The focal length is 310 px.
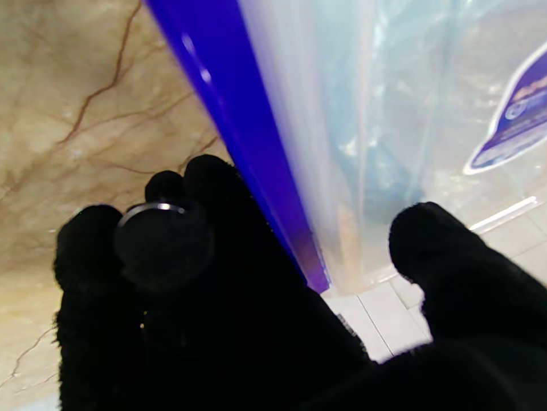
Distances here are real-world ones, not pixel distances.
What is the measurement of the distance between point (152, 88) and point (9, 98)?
0.04 metres

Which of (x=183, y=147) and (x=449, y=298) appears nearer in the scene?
(x=449, y=298)

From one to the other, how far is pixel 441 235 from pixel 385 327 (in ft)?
1.19

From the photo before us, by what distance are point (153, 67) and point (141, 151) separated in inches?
1.53

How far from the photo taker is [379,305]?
1.405 feet

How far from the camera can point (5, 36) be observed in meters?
0.08

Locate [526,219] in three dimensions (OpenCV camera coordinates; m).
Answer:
(0.387, 0.021, 0.501)

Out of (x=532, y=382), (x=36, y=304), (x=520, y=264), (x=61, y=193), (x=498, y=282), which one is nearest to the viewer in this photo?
(x=532, y=382)

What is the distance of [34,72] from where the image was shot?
9.1 cm

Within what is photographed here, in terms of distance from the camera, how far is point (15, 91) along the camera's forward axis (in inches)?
3.64

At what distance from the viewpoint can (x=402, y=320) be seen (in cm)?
41.9

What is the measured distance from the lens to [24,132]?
4.07 inches

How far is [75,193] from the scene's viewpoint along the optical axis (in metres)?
0.13

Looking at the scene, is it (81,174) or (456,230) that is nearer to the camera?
(456,230)

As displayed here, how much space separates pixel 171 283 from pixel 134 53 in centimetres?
7.6

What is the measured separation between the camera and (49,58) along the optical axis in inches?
3.52

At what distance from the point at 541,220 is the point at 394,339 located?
31.0 centimetres

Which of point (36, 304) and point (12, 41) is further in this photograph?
point (36, 304)

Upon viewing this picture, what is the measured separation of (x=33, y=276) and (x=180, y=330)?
0.483 ft

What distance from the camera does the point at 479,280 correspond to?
3.16 inches

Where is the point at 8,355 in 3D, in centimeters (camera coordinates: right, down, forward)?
(-20.8, 11.8, 22.8)

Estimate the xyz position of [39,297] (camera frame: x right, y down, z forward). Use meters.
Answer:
(-0.148, 0.058, 0.185)

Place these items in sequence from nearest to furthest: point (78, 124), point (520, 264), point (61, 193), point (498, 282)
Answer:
point (498, 282), point (78, 124), point (61, 193), point (520, 264)
